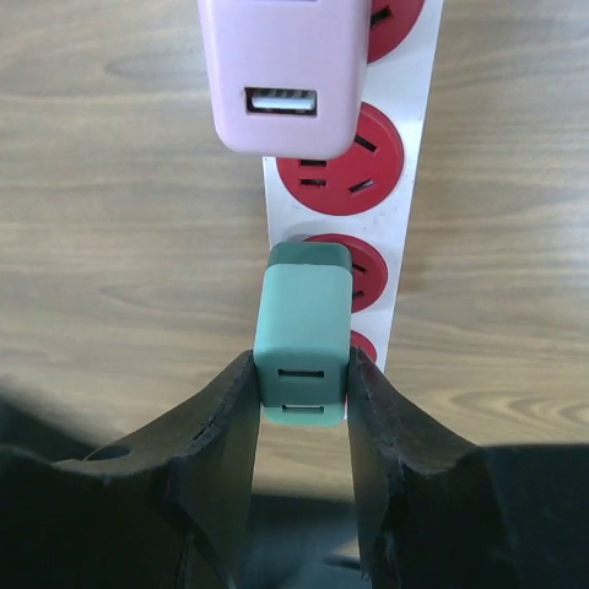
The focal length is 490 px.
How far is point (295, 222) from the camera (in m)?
0.156
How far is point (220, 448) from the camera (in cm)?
8.6
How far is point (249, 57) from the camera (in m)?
0.083
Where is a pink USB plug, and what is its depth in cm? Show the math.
Pixel: (287, 60)
Edge pixels: (209, 79), (363, 79)
Apparent size = 363 - 209 = 154 px
Physical size ≈ 2.8 cm
Depth = focal length · physical size / apparent size = 490 · 2.8 / 154 = 8.9 cm
